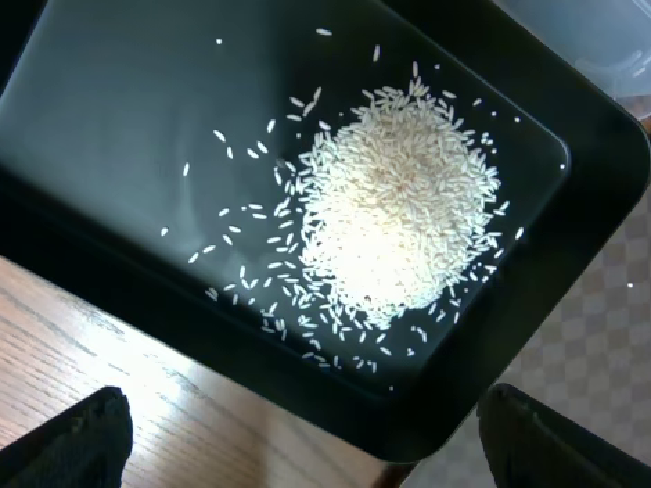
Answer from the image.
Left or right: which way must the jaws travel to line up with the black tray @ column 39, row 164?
left

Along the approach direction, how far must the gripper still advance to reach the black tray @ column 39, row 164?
around 134 mm

